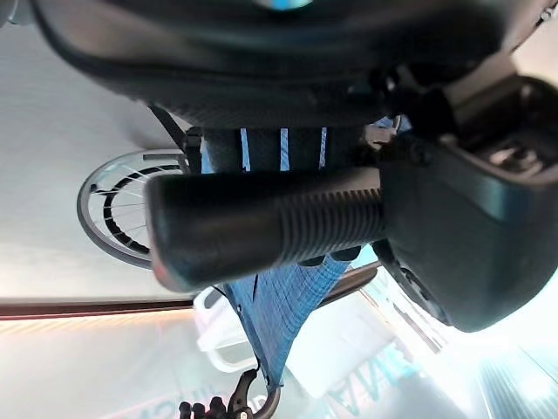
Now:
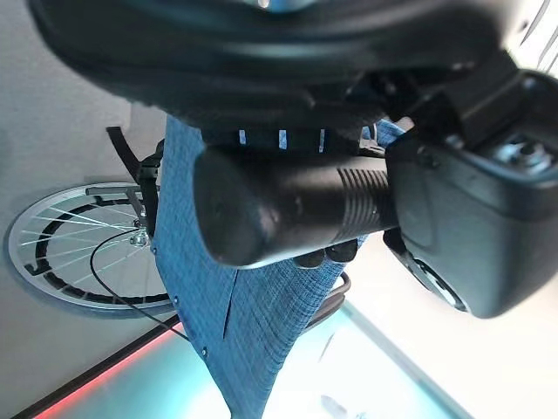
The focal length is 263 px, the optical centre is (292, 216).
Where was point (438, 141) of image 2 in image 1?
on the gripper
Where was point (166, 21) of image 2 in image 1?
on the gripper
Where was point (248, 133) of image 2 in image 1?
on the gripper
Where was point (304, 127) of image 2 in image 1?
on the gripper
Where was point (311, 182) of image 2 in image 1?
moved
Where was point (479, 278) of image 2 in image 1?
on the gripper
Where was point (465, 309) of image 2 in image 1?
on the gripper
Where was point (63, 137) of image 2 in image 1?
out of view
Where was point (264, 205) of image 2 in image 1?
moved
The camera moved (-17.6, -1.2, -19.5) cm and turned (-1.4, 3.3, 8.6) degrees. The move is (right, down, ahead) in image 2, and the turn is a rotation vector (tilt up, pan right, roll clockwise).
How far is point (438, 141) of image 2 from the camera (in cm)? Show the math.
In image 1: it moves with the camera, so can't triangulate
Estimated depth: about 5.8 cm
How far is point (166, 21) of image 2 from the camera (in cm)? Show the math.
In image 1: it moves with the camera, so can't triangulate
Estimated depth: about 4.0 cm
